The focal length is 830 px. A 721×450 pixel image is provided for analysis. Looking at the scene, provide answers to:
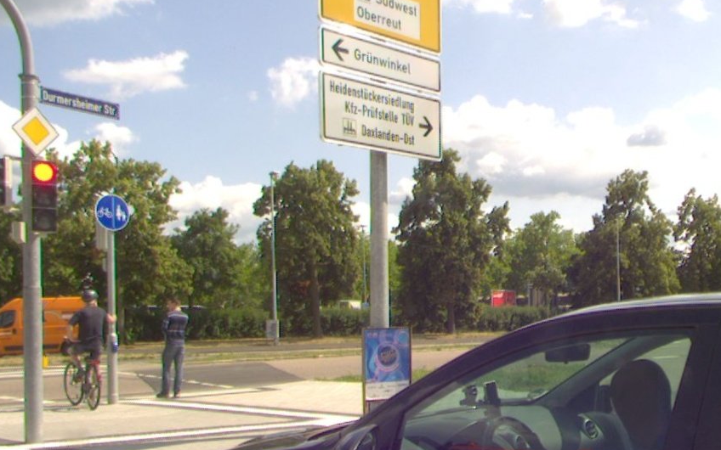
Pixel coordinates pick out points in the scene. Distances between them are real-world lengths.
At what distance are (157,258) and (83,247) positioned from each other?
3.14 m

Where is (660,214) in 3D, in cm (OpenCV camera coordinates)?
(2428, -95, 6530)

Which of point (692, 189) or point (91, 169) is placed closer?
point (91, 169)

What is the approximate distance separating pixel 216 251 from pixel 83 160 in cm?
933

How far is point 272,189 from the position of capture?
156 feet

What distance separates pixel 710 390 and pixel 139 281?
45.8 meters

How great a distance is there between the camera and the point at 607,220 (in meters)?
65.2

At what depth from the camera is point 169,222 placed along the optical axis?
143 feet

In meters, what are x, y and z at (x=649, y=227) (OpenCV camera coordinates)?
(22.77, 0.11, 63.64)

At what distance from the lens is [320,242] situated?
150 ft

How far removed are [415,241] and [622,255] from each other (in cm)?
1817

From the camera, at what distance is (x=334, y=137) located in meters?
10.1

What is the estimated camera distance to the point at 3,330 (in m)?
35.5

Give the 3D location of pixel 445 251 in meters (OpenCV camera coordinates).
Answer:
(5.26, 1.57, 50.49)

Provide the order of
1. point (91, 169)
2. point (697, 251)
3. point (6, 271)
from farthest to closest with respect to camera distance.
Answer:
1. point (697, 251)
2. point (6, 271)
3. point (91, 169)

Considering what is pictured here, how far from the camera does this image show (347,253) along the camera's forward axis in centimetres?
4718

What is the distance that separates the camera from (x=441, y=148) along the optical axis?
11193mm

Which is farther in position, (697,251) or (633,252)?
(697,251)

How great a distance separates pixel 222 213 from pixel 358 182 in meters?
8.47

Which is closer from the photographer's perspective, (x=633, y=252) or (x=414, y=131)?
(x=414, y=131)

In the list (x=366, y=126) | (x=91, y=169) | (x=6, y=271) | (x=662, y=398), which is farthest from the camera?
(x=6, y=271)

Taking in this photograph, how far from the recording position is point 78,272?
44.9 metres

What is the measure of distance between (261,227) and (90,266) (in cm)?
911
